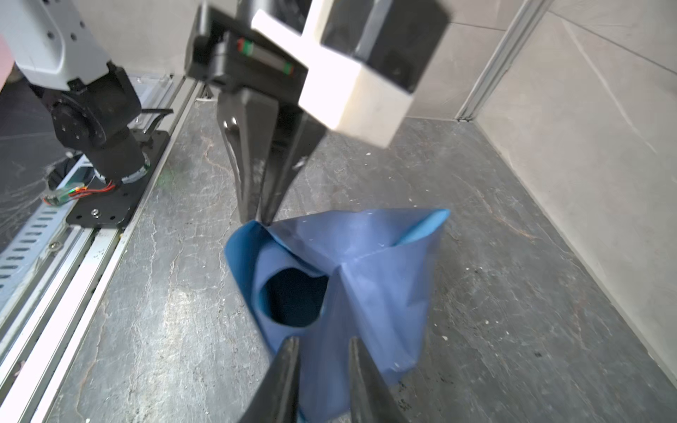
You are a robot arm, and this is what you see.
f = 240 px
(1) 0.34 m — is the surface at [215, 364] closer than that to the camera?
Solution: Yes.
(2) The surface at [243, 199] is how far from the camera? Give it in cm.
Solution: ~15.9 cm.
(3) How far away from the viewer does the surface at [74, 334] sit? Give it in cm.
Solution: ~25.0 cm.
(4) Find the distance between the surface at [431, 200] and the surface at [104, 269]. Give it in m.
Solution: ~0.500 m.
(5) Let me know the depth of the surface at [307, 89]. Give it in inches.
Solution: ~3.7 in.
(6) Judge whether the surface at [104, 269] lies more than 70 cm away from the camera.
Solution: No.
